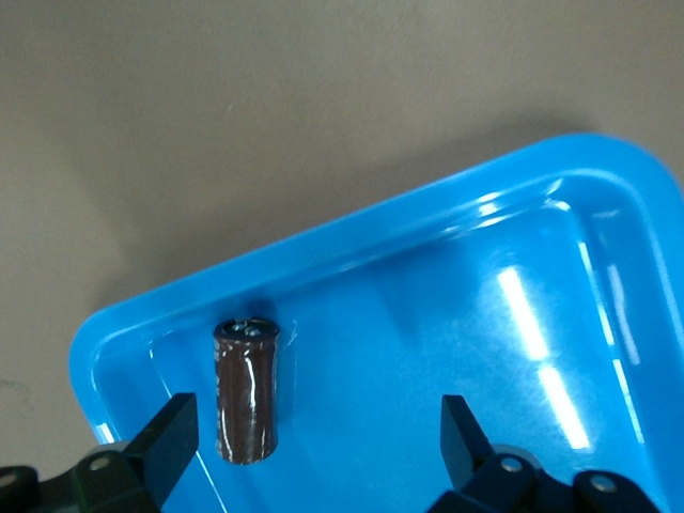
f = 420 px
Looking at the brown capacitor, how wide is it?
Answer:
25 mm
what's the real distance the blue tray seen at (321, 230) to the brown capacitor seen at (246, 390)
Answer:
81 mm
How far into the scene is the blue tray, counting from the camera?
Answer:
155 mm
